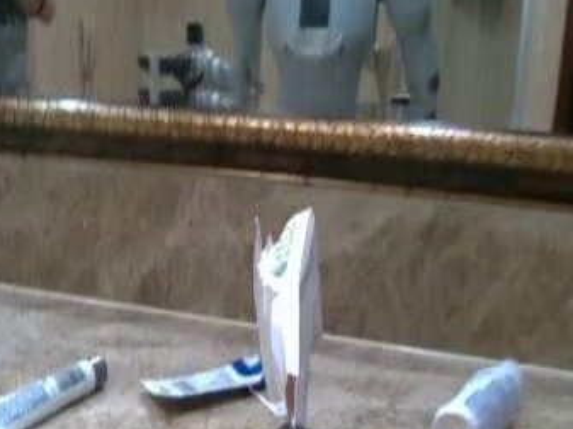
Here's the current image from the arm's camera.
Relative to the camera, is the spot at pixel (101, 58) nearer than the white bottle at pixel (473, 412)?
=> No
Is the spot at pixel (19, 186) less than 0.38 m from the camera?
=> No
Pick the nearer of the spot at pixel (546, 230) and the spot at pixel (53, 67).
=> The spot at pixel (546, 230)
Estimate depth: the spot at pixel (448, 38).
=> 2.63 m
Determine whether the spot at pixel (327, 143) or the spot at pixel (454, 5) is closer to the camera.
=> The spot at pixel (327, 143)
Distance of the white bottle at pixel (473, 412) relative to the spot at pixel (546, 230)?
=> 0.23 m
